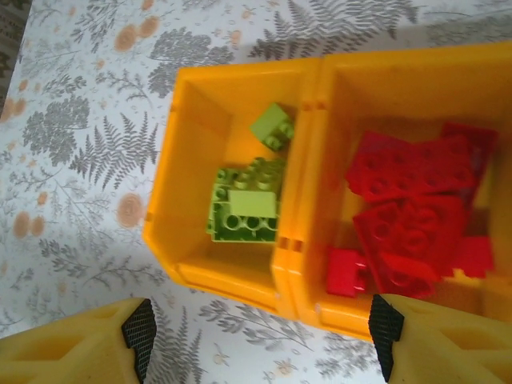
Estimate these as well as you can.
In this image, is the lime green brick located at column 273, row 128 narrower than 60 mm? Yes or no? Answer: yes
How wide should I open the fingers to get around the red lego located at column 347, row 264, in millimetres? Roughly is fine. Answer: 25
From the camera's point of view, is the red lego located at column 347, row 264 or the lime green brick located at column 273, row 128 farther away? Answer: lime green brick
